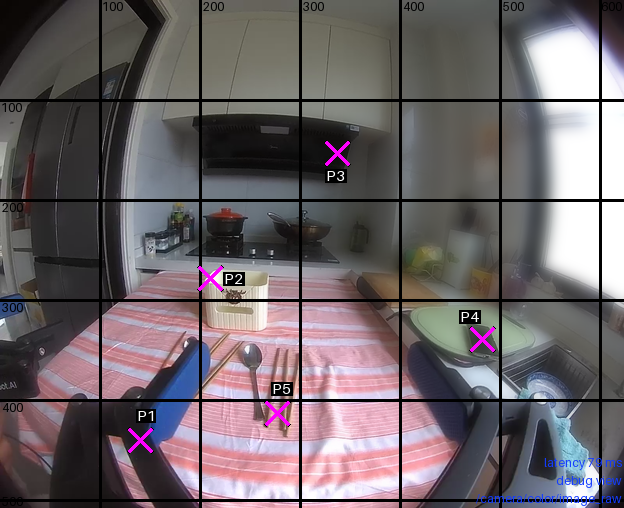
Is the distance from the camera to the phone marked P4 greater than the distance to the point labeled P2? Nope.
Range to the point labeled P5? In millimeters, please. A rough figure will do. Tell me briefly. I'd say 341 millimetres.
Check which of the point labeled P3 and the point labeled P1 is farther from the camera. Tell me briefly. It's the point labeled P3.
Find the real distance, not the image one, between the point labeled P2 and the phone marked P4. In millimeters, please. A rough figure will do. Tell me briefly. It comes to 705 millimetres.
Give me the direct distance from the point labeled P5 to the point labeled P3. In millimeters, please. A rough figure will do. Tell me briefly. ~1335 millimetres
